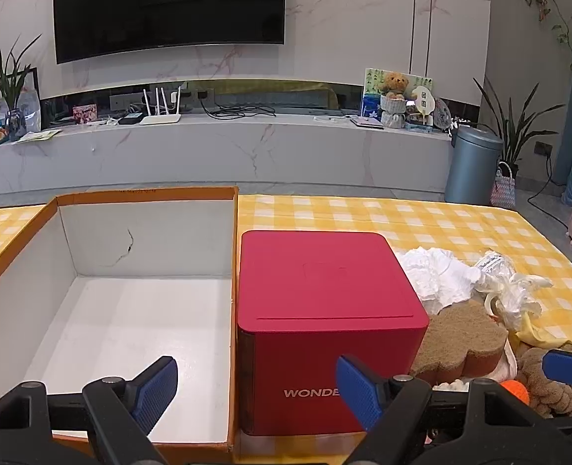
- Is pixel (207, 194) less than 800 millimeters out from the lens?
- Yep
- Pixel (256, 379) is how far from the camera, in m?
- Approx. 0.217 meters
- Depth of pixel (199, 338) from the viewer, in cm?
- Approx. 33.3 centimeters
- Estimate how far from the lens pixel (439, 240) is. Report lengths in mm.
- Approx. 549 millimeters
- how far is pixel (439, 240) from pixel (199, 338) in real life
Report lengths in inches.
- Approx. 15.7 inches
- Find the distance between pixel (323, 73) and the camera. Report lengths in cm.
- Approx. 181.1 centimeters
